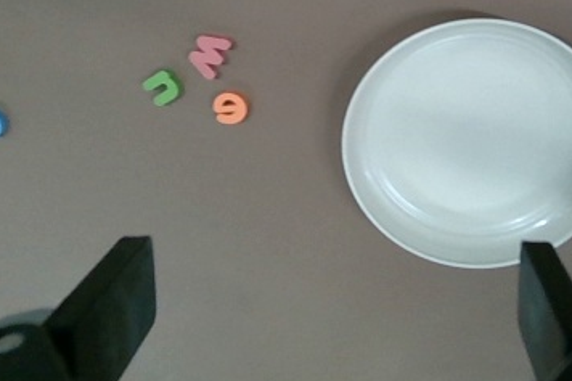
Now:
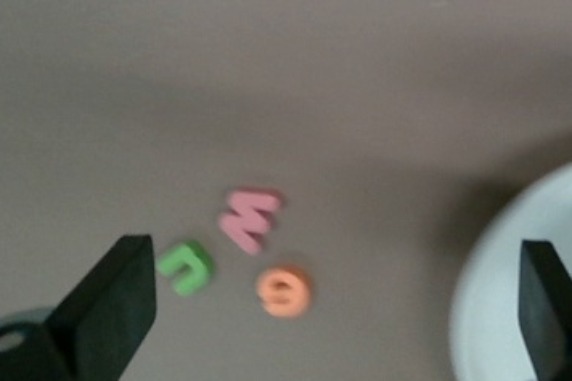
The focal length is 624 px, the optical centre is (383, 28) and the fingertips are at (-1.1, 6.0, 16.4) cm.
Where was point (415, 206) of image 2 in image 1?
[323, 54]
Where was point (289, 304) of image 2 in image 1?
[233, 115]
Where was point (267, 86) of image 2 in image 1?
out of view
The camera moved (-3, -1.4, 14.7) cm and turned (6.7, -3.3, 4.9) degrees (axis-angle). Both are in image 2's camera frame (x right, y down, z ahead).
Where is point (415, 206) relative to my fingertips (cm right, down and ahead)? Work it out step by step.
Match in image 1: (323, 54)
Lens distortion: small
Without the rotation = (323, 54) rotated by (-6.7, 3.3, -4.9) degrees = (364, 131)
Disparity in y = 131 - 206 = -75 px
Pixels from centre = 131 - 28 = 103 px
Depth = (focal length * move down - pixels from centre * move ahead) / disparity = (624 * (-1.4) - 103 * 14.7) / (-75) = (-873.6 - 1514.1) / (-75) = -2387.7 / (-75) = 31.8 cm
Right of the camera = (x - centre x) * depth / focal length = (415 - 383) * 31.8 / 624 = 1.6 cm
Down from the camera = (y - centre y) * depth / focal length = (206 - 28) * 31.8 / 624 = 9.1 cm
Offset = (right, down, depth) - fingertips = (1.6, 9.1, 31.8) - (-1.1, 6.0, 16.4) = (2.7, 3.1, 15.4) cm
Would the fingertips close on that exact spot? no
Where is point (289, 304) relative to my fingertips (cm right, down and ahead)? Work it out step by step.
Match in image 1: (233, 115)
Lens distortion: small
Without the rotation = (233, 115) rotated by (-6.7, 3.3, -4.9) degrees = (279, 201)
Disparity in y = 201 - 304 = -103 px
Pixels from centre = 201 - 28 = 173 px
Depth = (focal length * move down - pixels from centre * move ahead) / disparity = (624 * (-1.4) - 173 * 14.7) / (-103) = (-873.6 - 2543.1) / (-103) = -3416.7 / (-103) = 33.2 cm
Right of the camera ~ -5.0 cm
Down from the camera ~ 14.8 cm
Offset = (right, down, depth) - fingertips = (-5.0, 14.8, 33.2) - (-1.1, 6.0, 16.4) = (-3.9, 8.8, 16.8) cm
Would the fingertips close on that exact spot? no
